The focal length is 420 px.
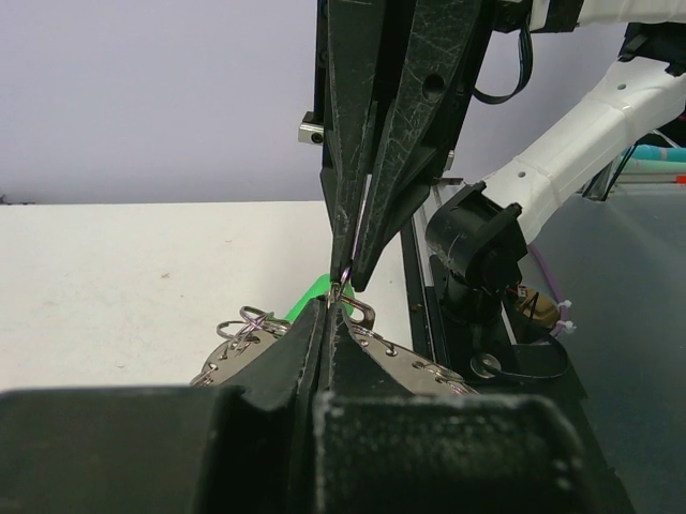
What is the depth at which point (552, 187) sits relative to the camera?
1.224 ft

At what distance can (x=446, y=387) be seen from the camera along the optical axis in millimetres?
160

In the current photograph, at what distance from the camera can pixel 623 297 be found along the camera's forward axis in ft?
1.657

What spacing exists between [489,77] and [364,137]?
546mm

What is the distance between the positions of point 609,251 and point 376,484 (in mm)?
655

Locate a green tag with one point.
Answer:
(311, 295)

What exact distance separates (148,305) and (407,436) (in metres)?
0.545

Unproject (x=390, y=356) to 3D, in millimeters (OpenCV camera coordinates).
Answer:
(19, 36, 160)

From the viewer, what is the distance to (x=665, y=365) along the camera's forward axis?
42.8cm

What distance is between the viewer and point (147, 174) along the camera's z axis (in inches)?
28.52

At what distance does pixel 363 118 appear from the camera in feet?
0.511

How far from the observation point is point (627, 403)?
39.7cm

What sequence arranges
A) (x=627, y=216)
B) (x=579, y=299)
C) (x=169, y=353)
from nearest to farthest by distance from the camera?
(x=169, y=353)
(x=579, y=299)
(x=627, y=216)

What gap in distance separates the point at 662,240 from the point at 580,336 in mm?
255

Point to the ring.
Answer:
[429, 369]

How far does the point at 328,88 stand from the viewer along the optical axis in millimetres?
181

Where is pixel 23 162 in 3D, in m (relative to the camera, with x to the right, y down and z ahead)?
(-0.547, -0.172, 0.717)

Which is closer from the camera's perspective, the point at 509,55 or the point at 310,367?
the point at 310,367

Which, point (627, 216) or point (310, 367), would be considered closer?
point (310, 367)
